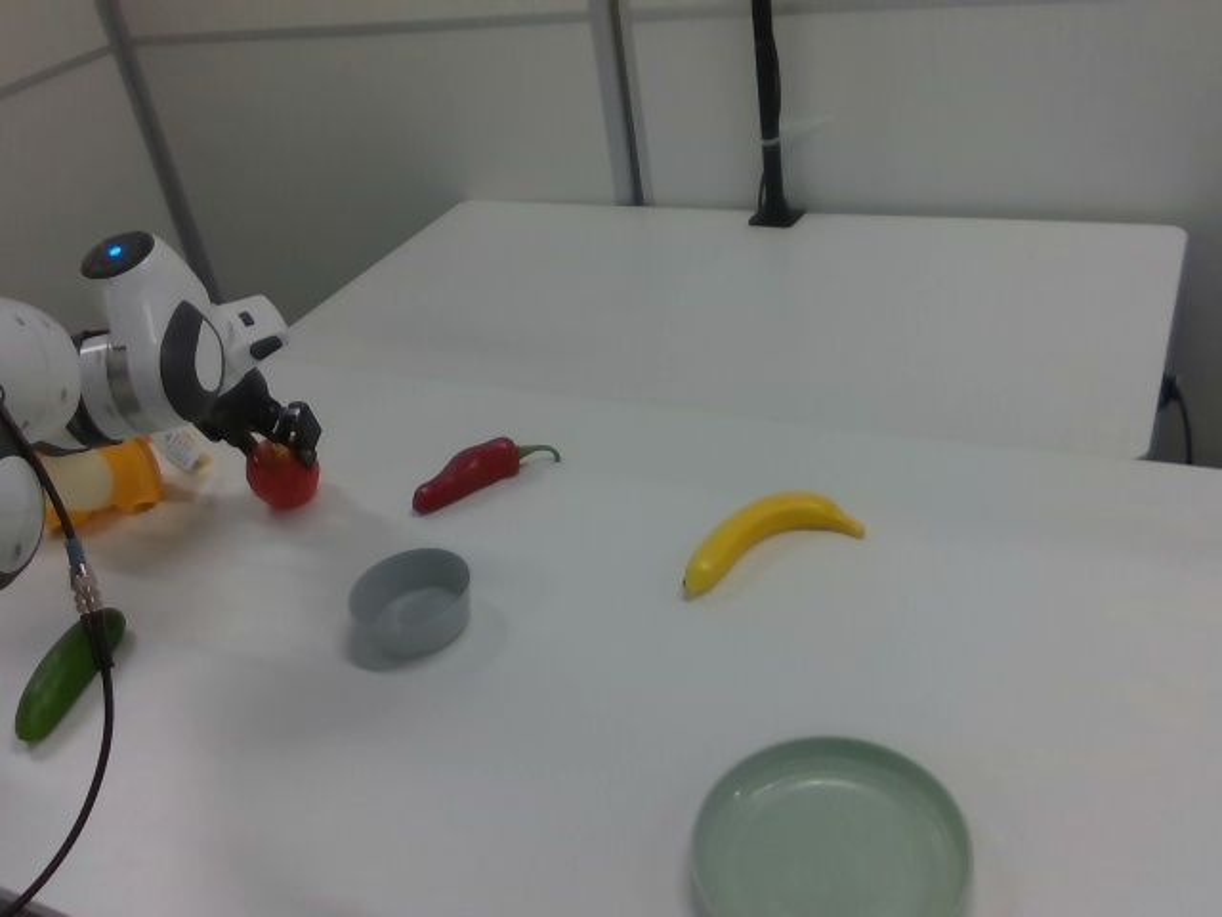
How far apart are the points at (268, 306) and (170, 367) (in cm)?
19.0
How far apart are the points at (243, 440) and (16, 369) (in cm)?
56.1
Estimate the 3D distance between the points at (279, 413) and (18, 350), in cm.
47.5
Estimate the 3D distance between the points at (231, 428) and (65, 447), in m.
0.226
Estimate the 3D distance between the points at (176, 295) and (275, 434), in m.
0.240
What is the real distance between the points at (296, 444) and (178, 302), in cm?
26.0
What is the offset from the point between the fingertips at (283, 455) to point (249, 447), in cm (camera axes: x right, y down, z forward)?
-3.8, -0.9, -0.7
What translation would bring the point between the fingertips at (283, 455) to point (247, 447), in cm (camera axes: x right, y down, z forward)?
-3.9, -0.9, -1.1
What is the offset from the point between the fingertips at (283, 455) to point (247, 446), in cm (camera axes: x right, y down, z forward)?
-3.8, -1.1, -1.1
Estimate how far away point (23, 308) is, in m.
0.806
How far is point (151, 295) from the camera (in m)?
1.032
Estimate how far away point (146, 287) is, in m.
1.029
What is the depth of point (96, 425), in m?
1.028
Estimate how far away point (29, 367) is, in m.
0.773
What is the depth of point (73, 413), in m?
0.838
